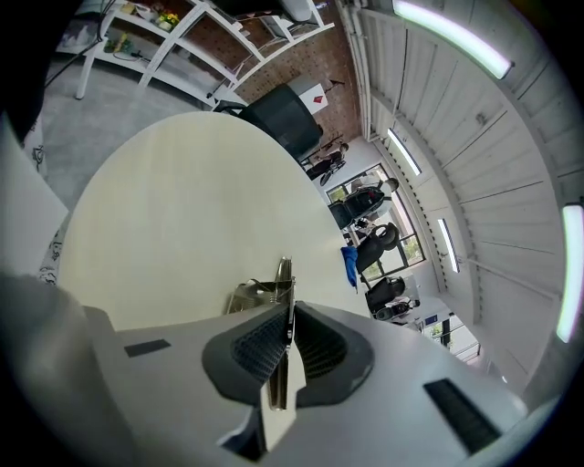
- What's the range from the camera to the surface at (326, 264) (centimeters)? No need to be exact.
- It's 37 cm away.
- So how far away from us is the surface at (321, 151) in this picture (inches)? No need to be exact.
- The surface at (321, 151) sits about 141 in away.
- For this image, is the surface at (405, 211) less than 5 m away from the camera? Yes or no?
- yes
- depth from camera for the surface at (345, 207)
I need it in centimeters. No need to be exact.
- It's about 153 cm away.
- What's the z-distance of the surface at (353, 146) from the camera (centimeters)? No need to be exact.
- The camera is 391 cm from the surface at (353, 146).
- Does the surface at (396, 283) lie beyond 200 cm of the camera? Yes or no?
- no
